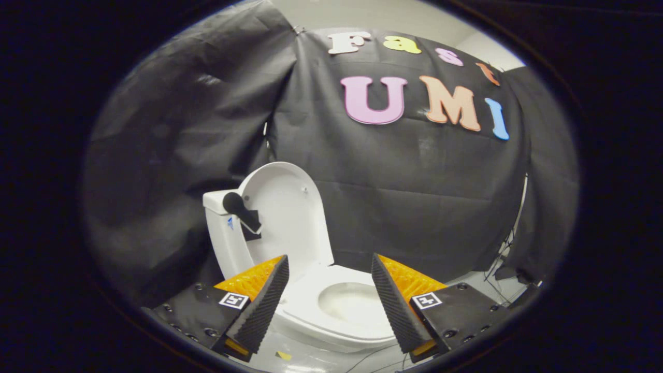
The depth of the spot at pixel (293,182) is 50.1 cm.
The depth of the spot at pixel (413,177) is 67.6 cm.
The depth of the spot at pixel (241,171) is 57.6 cm.
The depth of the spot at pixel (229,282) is 8.2 cm.
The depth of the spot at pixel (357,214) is 75.0 cm.
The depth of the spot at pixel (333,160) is 73.7 cm.
